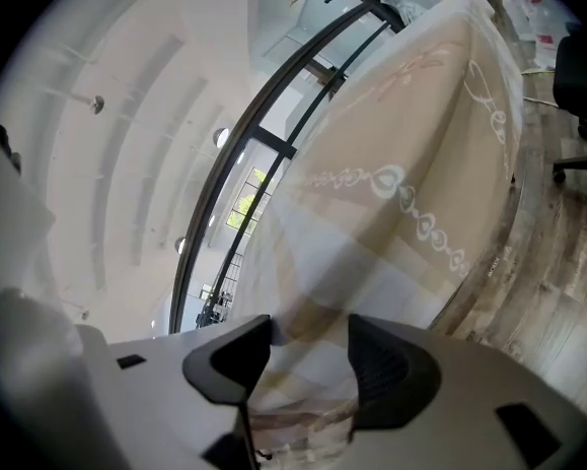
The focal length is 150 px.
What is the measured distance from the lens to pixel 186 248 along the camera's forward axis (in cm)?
57.9

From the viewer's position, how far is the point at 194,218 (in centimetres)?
54.0

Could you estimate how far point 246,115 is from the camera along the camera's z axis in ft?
1.432

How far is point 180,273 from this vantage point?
0.601 m

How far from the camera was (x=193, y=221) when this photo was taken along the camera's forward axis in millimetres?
544
